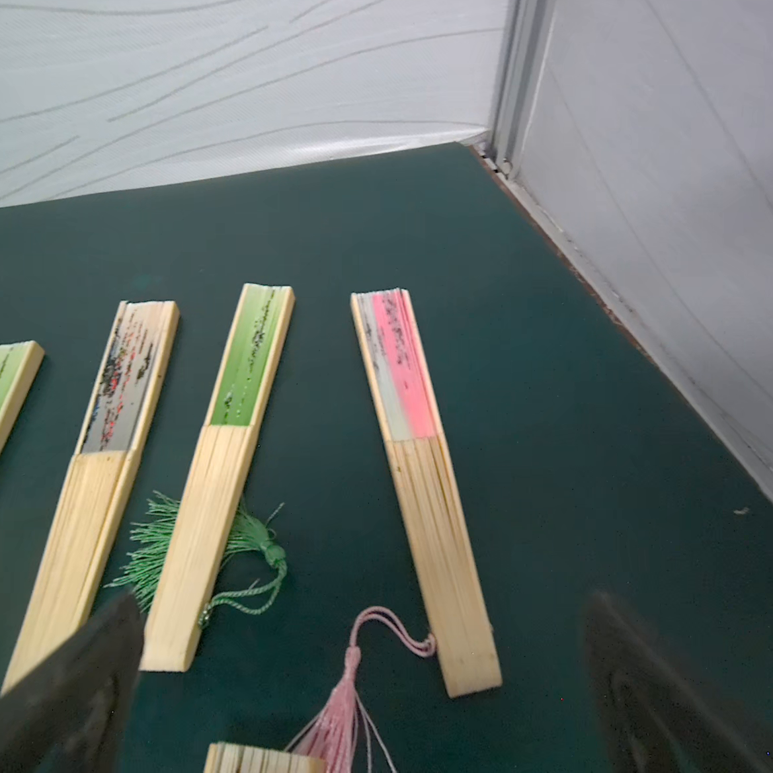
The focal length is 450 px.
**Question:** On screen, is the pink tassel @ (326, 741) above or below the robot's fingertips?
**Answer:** below

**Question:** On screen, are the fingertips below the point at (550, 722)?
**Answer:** no

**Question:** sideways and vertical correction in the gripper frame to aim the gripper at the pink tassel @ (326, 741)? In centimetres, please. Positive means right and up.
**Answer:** -0.8, -10.3

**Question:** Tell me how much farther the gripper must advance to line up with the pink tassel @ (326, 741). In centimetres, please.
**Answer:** 2.9

